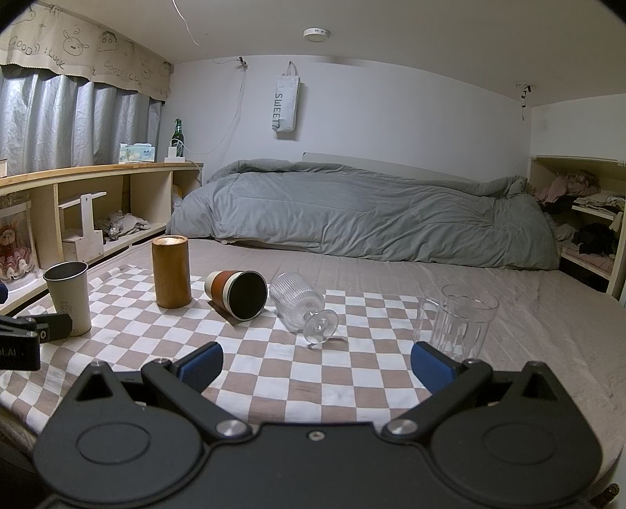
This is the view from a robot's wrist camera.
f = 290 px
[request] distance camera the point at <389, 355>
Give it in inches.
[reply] 16.0 in
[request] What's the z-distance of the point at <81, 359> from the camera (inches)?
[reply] 11.6 in
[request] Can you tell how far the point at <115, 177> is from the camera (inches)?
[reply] 40.9 in
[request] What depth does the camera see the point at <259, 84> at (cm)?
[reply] 131.0 cm
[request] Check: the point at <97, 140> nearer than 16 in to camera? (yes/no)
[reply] no
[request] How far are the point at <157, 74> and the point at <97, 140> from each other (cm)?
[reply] 58.2 cm
